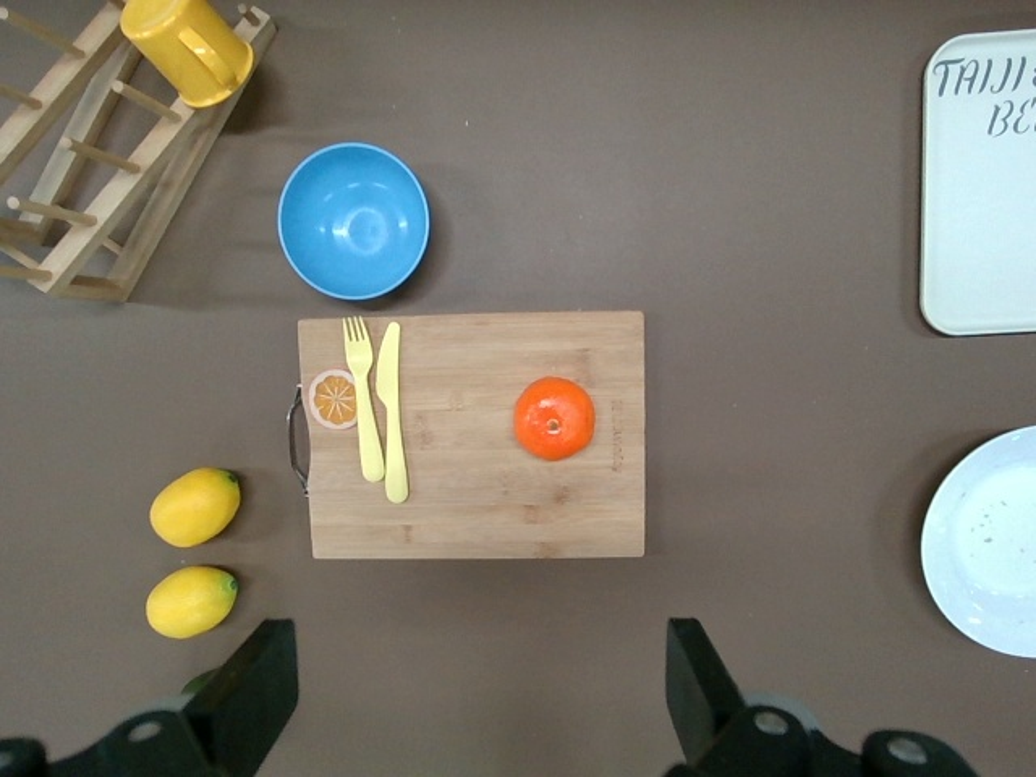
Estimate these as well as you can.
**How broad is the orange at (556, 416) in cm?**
It's about 6.9 centimetres across.

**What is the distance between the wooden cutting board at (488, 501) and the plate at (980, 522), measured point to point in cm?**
Around 47.8 centimetres.

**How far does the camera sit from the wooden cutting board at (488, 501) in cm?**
Somewhere near 61.1 centimetres.

